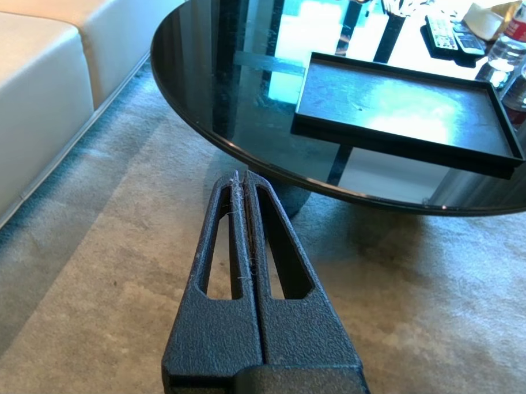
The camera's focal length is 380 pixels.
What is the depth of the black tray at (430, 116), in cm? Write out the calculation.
Actual size ≈ 36.4 cm
Edge pixels: (301, 89), (514, 134)
Size in the image = √((514 - 301)² + (134 - 89)²) = 218 px
Depth = focal length × actual size / size in the image = 380 × 36.4 / 218 = 63.4 cm
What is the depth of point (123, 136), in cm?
131.5
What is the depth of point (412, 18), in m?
0.980
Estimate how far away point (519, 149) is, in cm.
59.1
